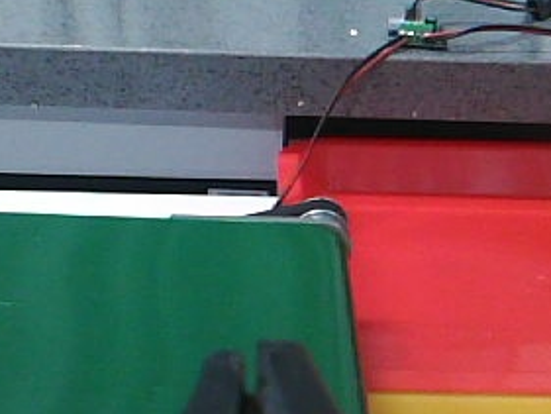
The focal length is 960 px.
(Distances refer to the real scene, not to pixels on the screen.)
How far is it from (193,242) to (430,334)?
135 mm

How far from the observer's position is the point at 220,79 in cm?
56.5

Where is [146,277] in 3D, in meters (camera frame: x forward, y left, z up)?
(0.378, 0.051, -0.028)

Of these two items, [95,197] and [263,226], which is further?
[95,197]

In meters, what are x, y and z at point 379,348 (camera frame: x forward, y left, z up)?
(0.456, -0.048, -0.066)

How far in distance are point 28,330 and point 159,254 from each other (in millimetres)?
70

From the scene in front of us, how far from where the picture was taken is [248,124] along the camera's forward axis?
1.932 feet

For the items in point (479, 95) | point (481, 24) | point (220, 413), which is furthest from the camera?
point (481, 24)

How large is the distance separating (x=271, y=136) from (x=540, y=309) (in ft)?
0.633

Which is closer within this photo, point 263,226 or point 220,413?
point 220,413

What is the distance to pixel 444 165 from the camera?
596 mm

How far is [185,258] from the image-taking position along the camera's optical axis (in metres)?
0.393

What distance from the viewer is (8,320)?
34.8cm

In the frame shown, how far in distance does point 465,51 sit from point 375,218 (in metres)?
0.112

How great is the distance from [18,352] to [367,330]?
0.627 ft

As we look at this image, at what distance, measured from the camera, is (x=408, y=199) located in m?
0.599

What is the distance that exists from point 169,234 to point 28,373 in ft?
0.346

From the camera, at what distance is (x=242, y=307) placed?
36.3 cm

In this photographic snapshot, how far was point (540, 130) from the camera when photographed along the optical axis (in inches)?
23.58

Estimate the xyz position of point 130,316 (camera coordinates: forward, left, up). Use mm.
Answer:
(353, 53, -40)

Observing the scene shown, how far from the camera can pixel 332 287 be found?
37.6cm

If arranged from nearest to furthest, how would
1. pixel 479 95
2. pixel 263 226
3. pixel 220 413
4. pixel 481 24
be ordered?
pixel 220 413, pixel 263 226, pixel 479 95, pixel 481 24

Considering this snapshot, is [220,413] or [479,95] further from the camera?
[479,95]
